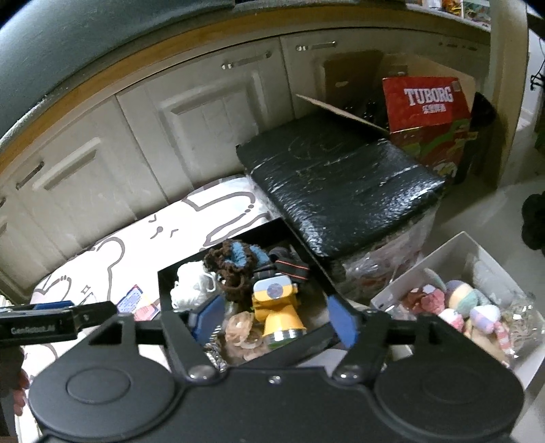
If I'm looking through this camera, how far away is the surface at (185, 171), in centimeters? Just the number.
53.4
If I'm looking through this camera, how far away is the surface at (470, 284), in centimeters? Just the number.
40.1
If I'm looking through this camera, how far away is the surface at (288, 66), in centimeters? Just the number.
46.0
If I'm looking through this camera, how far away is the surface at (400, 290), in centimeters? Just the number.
41.9
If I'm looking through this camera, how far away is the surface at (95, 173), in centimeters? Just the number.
43.3
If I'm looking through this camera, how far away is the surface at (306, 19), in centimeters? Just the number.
37.7
